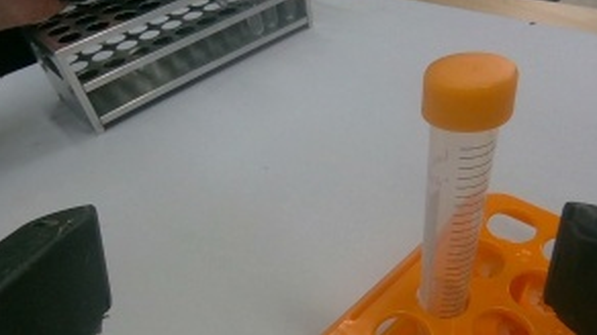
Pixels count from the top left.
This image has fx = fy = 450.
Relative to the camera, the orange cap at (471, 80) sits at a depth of 10 centimeters.
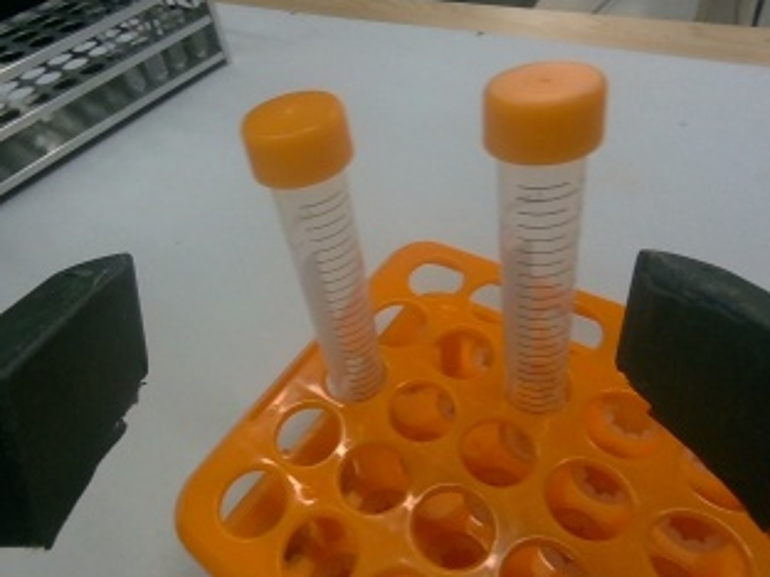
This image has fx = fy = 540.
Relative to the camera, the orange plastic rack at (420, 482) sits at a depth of 13 centimeters.
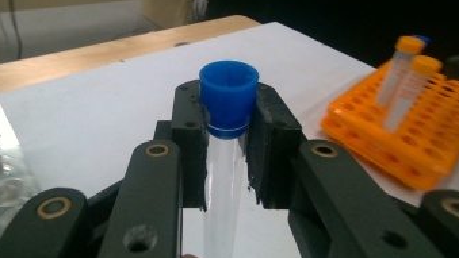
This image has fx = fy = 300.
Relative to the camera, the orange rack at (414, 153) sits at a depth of 29 centimeters.
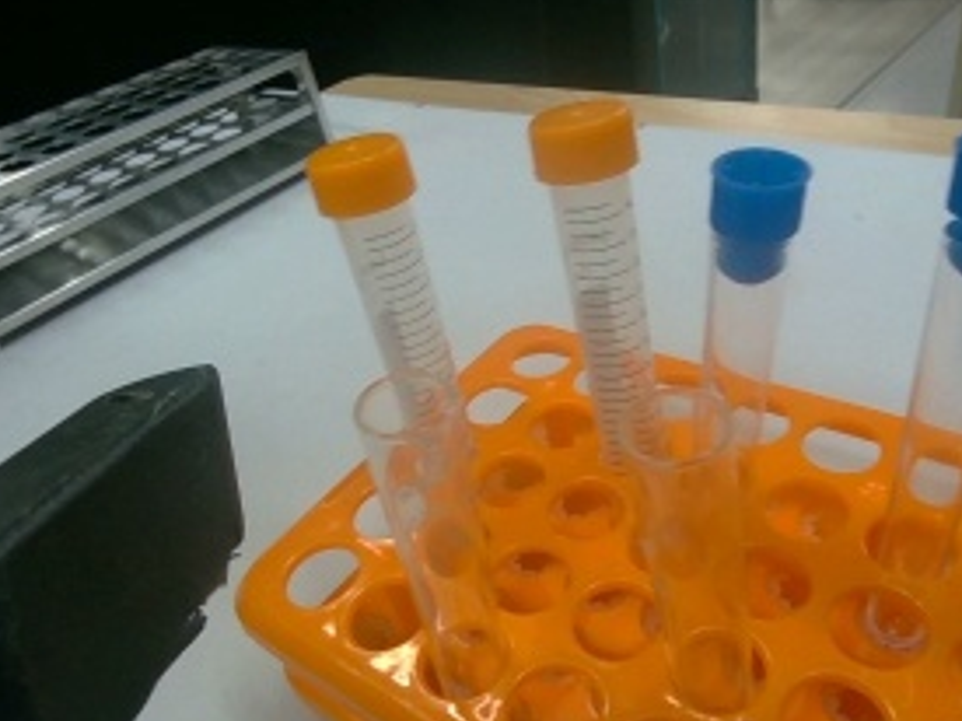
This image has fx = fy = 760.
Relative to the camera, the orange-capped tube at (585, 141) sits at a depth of 14 centimeters.
